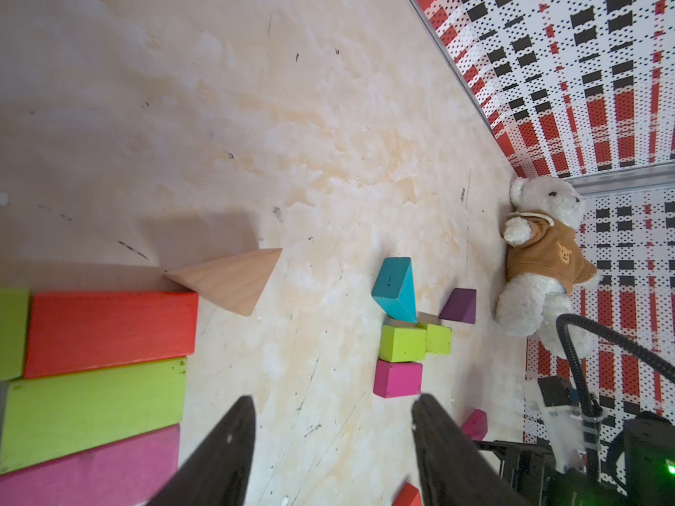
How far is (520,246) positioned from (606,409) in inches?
14.03

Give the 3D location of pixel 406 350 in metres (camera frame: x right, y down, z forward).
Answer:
(0.066, 0.088, 0.277)

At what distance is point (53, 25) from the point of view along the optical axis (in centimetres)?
11.9

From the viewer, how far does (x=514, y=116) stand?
1.769 feet

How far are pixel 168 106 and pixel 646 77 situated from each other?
632mm

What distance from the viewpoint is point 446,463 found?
72mm

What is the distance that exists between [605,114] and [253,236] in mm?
640

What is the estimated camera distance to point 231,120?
0.572 ft

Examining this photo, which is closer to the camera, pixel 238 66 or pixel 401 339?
pixel 238 66

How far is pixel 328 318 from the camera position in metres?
0.227

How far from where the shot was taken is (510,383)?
54.7cm

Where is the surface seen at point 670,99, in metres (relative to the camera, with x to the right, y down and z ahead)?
(0.513, -0.222, 0.442)

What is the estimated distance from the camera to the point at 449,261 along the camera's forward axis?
14.89 inches

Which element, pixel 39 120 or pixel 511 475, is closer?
pixel 39 120

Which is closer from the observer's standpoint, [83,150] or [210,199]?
[83,150]

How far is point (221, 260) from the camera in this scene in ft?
0.499

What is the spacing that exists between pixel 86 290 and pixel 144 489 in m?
0.088

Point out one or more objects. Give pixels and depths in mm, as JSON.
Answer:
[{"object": "tan triangle", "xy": [231, 278], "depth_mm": 142}]
